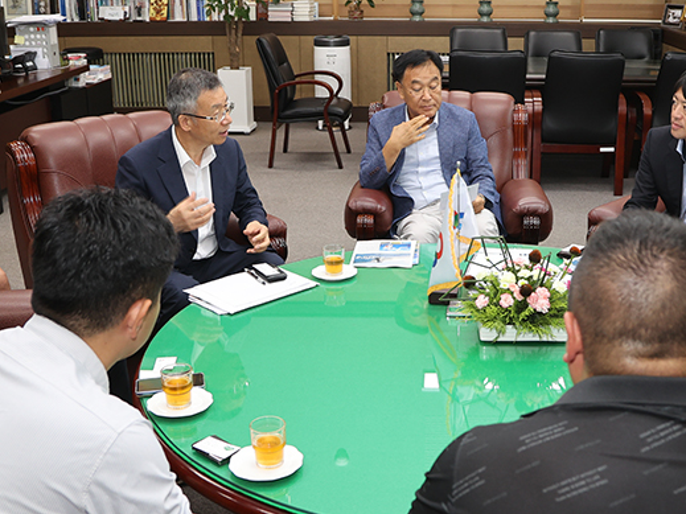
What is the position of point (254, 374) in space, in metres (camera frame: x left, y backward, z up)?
(0.21, -2.07, -0.29)

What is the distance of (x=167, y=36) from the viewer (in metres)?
8.37

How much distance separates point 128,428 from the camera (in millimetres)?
1215

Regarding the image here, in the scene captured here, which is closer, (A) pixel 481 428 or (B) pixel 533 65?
(A) pixel 481 428

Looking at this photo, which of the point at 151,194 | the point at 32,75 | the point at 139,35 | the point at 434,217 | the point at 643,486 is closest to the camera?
the point at 643,486

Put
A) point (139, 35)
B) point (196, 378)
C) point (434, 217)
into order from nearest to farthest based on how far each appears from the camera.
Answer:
point (196, 378) → point (434, 217) → point (139, 35)

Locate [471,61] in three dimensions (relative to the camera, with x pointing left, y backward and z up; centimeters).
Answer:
(-91, -581, 138)

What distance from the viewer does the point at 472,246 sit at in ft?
8.88

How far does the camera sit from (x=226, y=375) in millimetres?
2082

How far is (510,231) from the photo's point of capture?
11.8 feet

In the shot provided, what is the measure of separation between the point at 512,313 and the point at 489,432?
1154 millimetres

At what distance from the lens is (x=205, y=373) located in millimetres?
2108

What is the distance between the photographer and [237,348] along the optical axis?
2240 mm

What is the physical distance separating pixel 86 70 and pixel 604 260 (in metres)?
6.90

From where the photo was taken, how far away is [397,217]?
12.2 ft

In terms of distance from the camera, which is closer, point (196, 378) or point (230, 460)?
point (230, 460)

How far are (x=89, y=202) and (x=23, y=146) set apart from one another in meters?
2.09

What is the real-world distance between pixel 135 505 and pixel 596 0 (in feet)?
26.1

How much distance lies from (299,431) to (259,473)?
18 cm

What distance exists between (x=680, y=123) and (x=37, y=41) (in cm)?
527

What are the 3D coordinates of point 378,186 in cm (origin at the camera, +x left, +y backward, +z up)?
(-16, -367, 31)

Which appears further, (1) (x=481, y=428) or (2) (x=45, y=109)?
(2) (x=45, y=109)

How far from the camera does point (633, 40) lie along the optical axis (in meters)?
7.23
